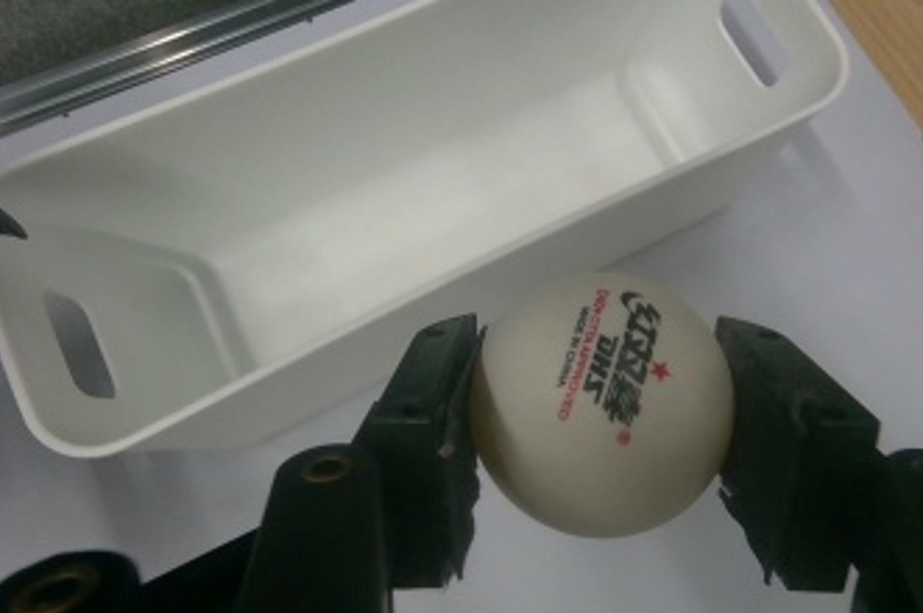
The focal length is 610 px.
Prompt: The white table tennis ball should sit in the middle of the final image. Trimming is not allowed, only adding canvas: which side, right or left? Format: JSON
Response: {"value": "right"}

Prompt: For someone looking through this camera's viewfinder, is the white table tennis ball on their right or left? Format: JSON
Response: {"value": "right"}

